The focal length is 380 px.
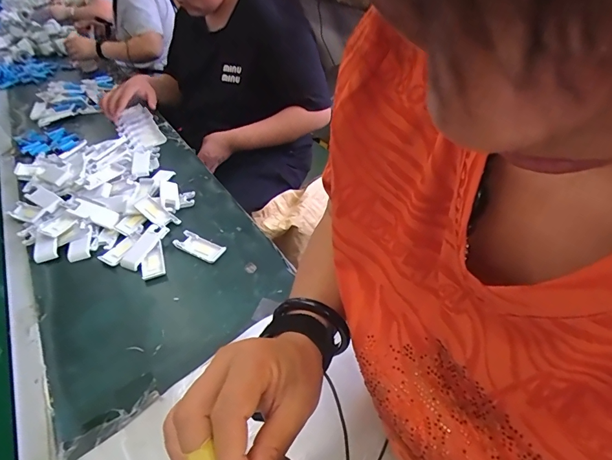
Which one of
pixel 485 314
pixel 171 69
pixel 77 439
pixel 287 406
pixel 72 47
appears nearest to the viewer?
pixel 485 314

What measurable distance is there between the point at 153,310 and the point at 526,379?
23.17 inches

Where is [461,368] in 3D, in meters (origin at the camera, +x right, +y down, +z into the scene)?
(0.092, 0.081, 0.226)

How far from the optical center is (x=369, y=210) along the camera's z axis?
10.76 inches

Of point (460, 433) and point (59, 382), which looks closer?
point (460, 433)

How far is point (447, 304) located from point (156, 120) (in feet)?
3.747

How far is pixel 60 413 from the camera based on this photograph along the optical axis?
52.0 cm

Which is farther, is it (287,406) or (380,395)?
(380,395)

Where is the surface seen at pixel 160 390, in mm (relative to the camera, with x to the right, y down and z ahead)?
(-197, 217, 520)

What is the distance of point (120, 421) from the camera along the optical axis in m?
0.507

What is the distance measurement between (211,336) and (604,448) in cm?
50.7

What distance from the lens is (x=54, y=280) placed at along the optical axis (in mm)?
698

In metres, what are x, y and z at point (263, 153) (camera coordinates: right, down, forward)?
(-0.133, -0.238, 1.204)

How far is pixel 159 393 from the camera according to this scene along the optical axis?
517 millimetres

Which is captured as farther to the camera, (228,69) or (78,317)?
(228,69)

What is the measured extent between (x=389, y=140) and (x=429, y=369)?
0.507ft

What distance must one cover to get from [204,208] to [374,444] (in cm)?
57.2

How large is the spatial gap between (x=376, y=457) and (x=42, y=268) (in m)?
0.656

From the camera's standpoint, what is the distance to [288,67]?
4.181 feet

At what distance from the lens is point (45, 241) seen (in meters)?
0.738

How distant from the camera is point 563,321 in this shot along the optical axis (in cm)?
17.0

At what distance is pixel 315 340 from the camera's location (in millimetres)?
301

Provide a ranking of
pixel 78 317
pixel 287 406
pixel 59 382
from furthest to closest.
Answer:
pixel 78 317
pixel 59 382
pixel 287 406
